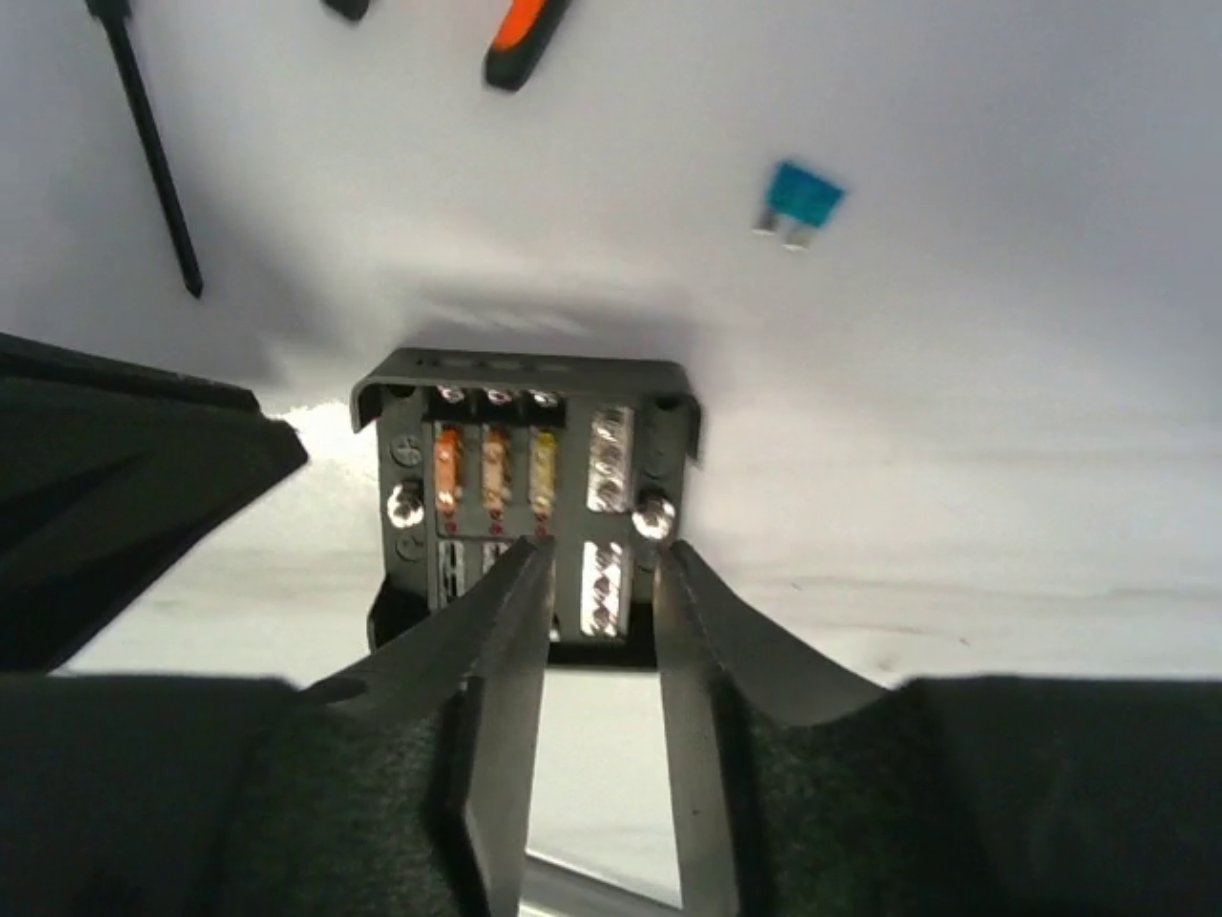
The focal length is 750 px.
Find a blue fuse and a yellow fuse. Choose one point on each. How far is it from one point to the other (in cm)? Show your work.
Blue fuse: pixel (804, 199), depth ≈ 20.1 cm
Yellow fuse: pixel (545, 449), depth ≈ 20.1 cm
Gap in the image plane ≈ 9.7 cm
Depth gap = 20.1 − 20.1 = 0.0 cm
Straight-line distance = √(gap in the image plane² + depth gap²) = √(9.7² + 0.0²) = 9.7 cm
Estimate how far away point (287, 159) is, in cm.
19.7
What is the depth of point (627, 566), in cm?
21.8
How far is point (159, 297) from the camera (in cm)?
21.0
